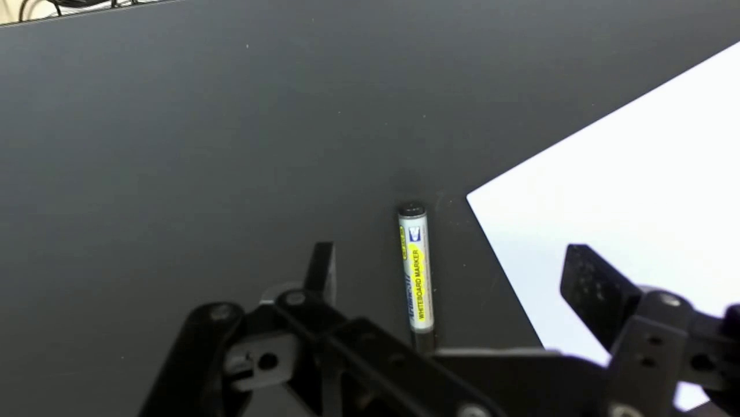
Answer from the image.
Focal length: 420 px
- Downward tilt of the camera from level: 73°
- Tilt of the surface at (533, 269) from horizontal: 0°
